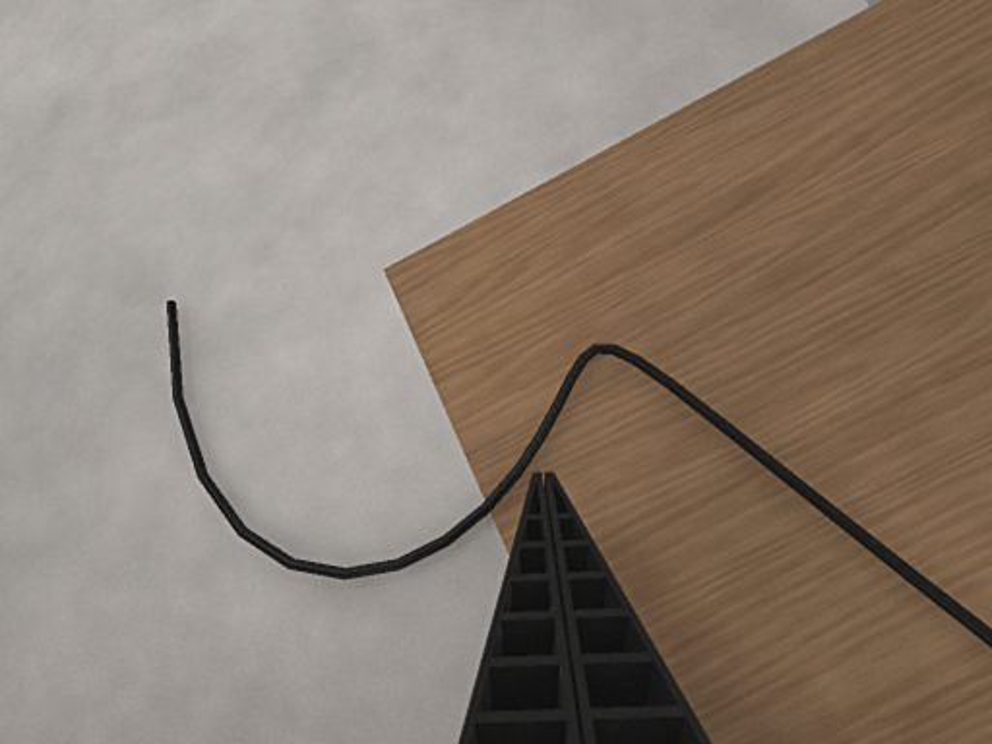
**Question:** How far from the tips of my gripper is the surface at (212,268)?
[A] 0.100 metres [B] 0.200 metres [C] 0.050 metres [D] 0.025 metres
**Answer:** B

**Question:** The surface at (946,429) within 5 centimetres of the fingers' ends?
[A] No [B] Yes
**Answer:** A

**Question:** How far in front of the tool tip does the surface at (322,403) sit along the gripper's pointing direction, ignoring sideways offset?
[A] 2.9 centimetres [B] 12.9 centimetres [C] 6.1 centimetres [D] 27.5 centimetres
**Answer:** C

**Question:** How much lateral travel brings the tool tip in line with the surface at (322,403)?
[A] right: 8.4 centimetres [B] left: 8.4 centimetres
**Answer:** B

